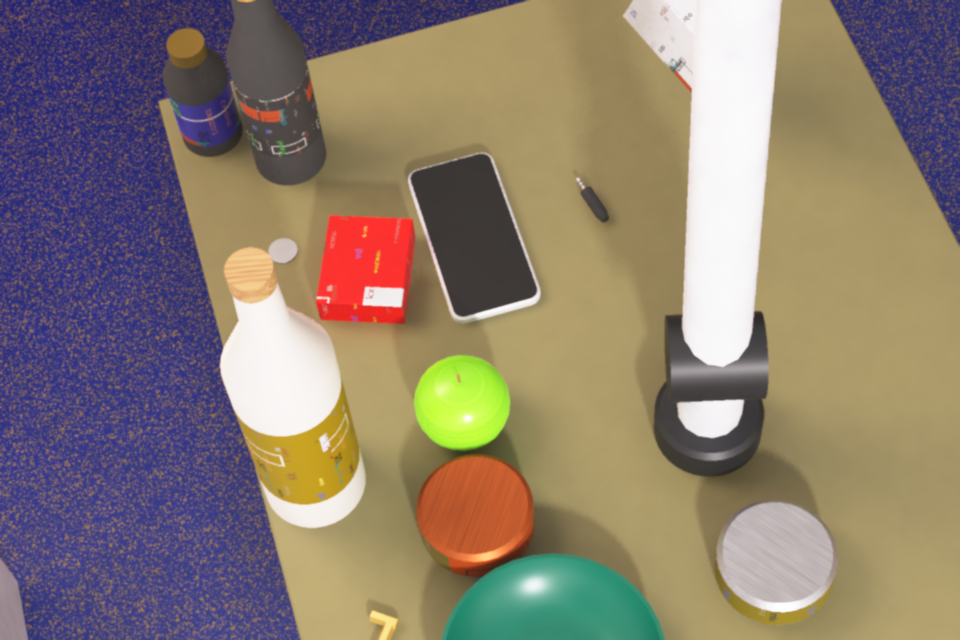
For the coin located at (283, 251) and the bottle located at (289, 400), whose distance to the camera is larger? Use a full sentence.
Measured from the camera, the farther of the coin located at (283, 251) and the bottle located at (289, 400) is the coin.
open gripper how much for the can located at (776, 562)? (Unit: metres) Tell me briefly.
Measured across, the can located at (776, 562) comes to 0.08 m.
